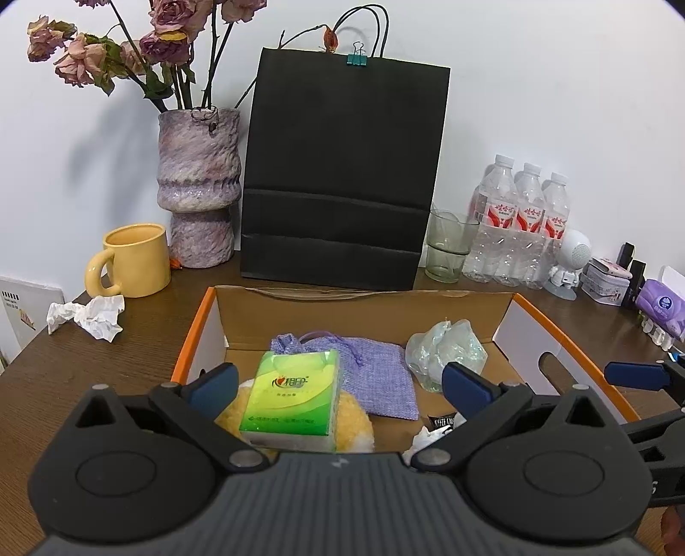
From this vantage point, how far off is point column 485, row 58 (cm)?
Answer: Maybe 40.3 cm.
In this picture, how far from the camera is the yellow mug at column 137, row 261 (cm)?
Answer: Maybe 35.0 cm.
I'd like to know the distance between the white wall at column 557, row 107 and point column 361, row 403. Measure in cm.
Answer: 61.0 cm
Based on this photo, what's the distance between the black paper bag at column 343, row 171 and the yellow mug at column 137, row 261 (cm)?
Answer: 29.3 cm or so.
